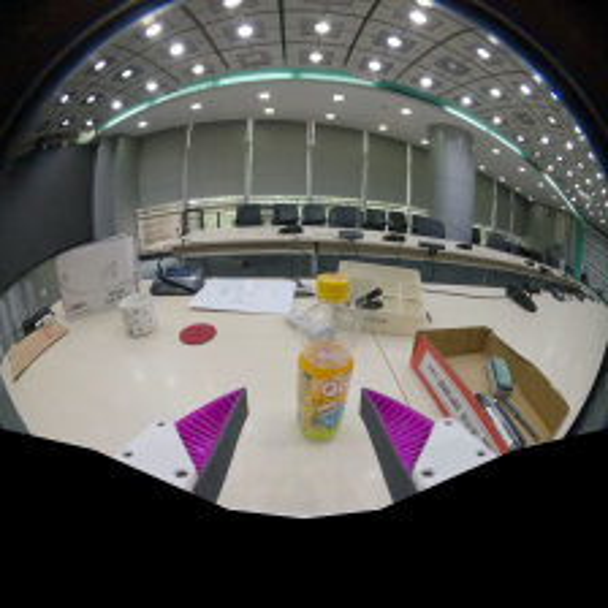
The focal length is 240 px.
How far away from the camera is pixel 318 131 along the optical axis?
443.7 cm

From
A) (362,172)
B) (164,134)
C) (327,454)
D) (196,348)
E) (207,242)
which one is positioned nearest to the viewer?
(327,454)

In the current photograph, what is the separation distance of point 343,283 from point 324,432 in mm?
186

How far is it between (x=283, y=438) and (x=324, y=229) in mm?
2308

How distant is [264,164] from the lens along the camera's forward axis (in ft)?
14.906

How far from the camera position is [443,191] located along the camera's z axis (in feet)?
11.265

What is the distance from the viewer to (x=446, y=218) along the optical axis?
356.9cm

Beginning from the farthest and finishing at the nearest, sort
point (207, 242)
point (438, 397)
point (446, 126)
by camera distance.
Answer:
point (446, 126), point (207, 242), point (438, 397)

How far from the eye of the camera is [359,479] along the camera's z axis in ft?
0.712

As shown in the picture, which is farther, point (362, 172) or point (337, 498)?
point (362, 172)

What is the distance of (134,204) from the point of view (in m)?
3.854

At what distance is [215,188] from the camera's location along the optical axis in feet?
14.816

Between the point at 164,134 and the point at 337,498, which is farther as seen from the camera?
the point at 164,134

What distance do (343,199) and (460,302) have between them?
17.047 ft

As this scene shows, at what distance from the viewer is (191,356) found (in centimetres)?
42.7

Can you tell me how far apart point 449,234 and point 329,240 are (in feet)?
10.351

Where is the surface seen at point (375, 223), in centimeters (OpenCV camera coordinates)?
(167.6, -186.0, 517.5)

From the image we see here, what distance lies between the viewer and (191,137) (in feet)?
12.509

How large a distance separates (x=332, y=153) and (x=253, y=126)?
1943 millimetres

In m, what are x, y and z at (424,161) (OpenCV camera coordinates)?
(3.396, -3.999, 5.143)

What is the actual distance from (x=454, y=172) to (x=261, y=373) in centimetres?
468.5

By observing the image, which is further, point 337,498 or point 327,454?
point 327,454

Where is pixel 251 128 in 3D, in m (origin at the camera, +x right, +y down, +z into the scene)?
(-1.177, -3.857, 4.089)
